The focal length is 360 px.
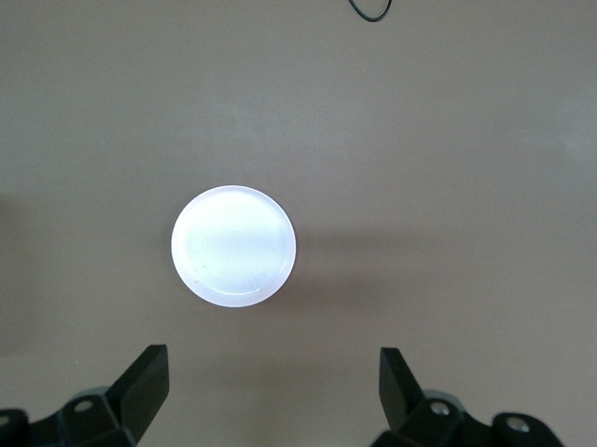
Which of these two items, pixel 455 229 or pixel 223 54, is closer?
pixel 223 54

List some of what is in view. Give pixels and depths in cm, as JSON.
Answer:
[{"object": "pale pink plate", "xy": [233, 245], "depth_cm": 55.1}]

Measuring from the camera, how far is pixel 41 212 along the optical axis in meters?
0.541

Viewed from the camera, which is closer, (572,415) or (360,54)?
(360,54)

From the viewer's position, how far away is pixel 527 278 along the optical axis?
1.898 ft

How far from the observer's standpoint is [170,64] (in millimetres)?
521

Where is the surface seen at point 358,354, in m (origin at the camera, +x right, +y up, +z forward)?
(0.093, -0.210, 0.583)

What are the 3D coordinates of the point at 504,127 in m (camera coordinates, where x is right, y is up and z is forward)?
(0.311, 0.150, 0.548)

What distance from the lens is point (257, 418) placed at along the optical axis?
59.1 centimetres

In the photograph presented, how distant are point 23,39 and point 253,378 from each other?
608 millimetres

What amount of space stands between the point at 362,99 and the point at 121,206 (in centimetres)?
39.6

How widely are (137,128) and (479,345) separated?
2.091ft

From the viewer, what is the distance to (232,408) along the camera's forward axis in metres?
0.588

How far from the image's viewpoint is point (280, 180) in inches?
21.53

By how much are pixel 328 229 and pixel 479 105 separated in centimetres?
29.6

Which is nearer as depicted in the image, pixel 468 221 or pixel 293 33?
pixel 293 33

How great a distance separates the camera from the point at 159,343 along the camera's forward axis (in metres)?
0.571

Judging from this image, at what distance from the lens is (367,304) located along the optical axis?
57.4 cm
